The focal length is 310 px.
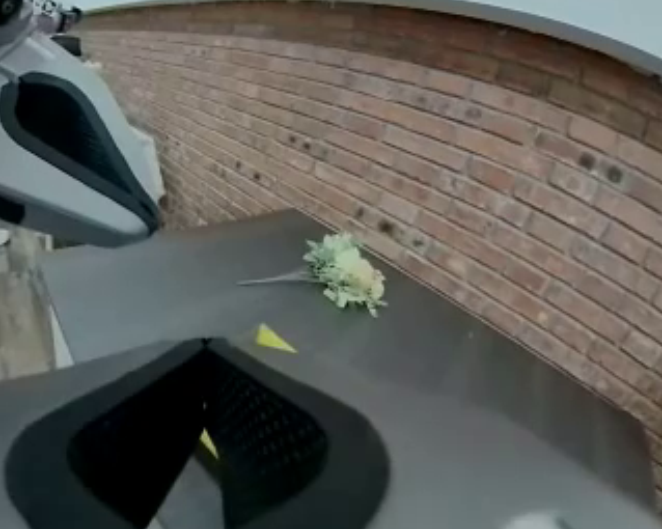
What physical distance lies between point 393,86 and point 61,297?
0.903m

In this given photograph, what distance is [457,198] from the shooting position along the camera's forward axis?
31.95 inches

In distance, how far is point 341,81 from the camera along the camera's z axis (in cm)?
85.5

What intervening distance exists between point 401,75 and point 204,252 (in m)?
0.681

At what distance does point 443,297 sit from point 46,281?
89.2 cm

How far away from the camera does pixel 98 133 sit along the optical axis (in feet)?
0.355

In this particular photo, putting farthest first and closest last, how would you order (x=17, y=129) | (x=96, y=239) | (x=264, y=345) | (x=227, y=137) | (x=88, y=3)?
(x=88, y=3) → (x=227, y=137) → (x=264, y=345) → (x=96, y=239) → (x=17, y=129)

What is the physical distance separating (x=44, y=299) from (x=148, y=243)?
970 millimetres

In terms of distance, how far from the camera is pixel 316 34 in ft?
2.748

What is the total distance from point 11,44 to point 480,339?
892mm

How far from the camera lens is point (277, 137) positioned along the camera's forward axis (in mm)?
1015

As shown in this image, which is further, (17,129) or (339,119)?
(339,119)

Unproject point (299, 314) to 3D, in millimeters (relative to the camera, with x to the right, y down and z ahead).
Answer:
(-56, 94, 611)

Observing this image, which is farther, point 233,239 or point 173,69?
point 173,69

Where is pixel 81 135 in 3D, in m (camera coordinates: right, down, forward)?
(-0.115, -0.058, 0.108)

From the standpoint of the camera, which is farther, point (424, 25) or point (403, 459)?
point (424, 25)

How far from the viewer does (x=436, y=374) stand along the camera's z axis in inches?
24.24

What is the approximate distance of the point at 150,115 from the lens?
1.357 m

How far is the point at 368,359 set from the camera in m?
0.581

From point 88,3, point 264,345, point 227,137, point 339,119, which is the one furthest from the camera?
point 88,3

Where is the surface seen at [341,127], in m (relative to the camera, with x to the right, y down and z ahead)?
(0.047, -0.397, 0.900)

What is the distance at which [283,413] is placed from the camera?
0.082 metres

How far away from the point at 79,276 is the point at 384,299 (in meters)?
0.636
